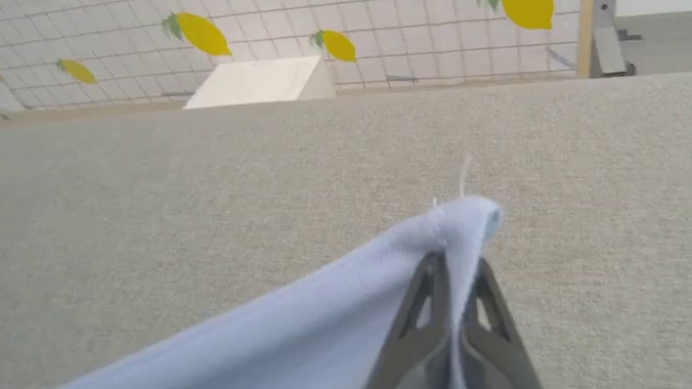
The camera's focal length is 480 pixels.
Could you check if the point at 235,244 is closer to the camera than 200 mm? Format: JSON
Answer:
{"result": false}
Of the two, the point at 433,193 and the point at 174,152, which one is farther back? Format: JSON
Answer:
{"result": "point at 174,152"}
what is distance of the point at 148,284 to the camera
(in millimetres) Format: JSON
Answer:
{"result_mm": 273}
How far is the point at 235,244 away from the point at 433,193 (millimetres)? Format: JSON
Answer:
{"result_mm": 112}
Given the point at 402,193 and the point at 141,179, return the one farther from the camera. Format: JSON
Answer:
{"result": "point at 141,179"}
